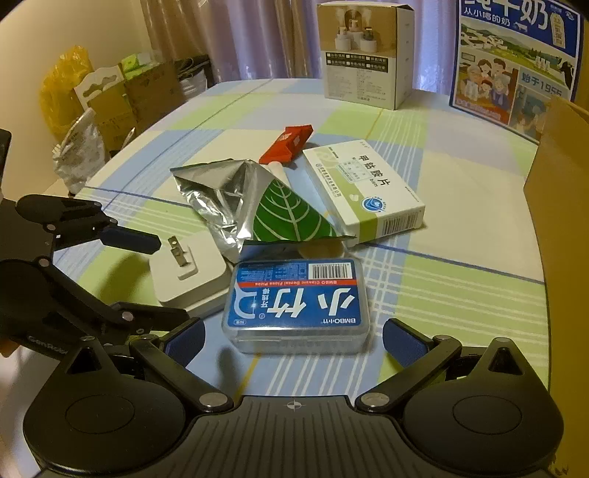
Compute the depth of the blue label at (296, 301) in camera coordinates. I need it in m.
~0.155 m.
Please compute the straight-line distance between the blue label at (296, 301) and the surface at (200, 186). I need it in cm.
~15.2 cm.
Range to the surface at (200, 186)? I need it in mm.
~240 mm.
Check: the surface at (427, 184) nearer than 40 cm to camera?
Yes.
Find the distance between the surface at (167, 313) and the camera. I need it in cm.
~15.8 cm.
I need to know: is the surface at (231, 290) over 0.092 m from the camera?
Yes.
